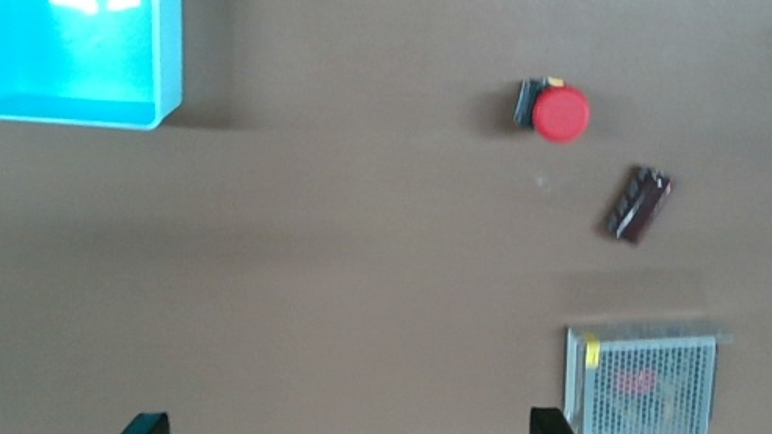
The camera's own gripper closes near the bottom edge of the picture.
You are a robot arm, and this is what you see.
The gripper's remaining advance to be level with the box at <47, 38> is thirty-one centimetres.
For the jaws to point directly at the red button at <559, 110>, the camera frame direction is up.
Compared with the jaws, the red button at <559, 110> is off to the right.
